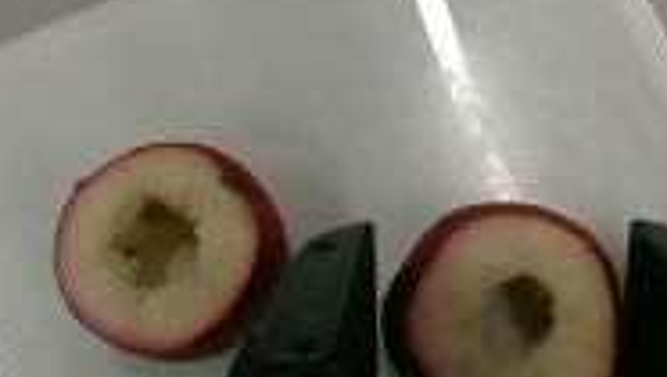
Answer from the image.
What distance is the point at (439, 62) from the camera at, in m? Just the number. 0.12
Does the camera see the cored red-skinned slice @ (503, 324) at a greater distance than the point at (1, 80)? Nope.
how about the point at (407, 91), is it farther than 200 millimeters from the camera Nope.
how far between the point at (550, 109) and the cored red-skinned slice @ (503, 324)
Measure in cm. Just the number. 4
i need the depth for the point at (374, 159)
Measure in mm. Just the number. 121
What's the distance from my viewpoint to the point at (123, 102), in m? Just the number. 0.13
